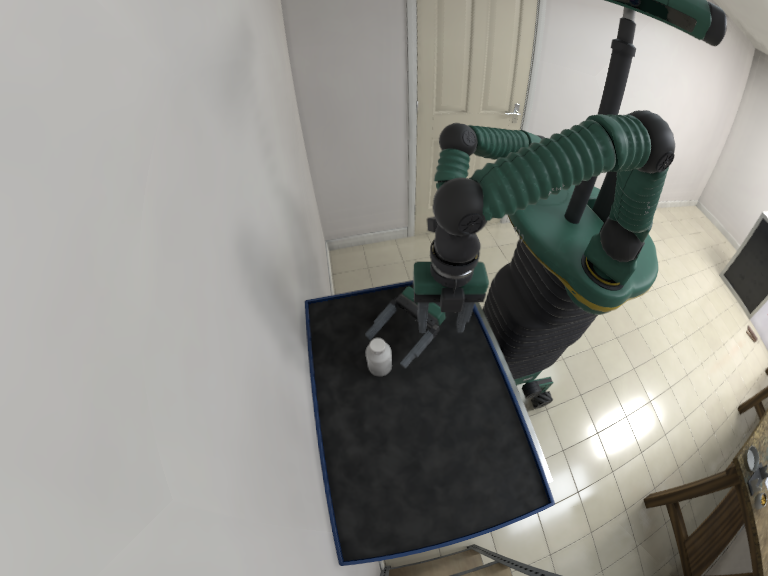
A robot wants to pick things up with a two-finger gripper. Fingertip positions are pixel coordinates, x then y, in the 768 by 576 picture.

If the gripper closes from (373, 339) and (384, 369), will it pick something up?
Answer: Yes

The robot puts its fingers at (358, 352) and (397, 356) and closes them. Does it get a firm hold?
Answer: Yes

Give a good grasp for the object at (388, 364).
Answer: [[358, 355], [397, 351]]

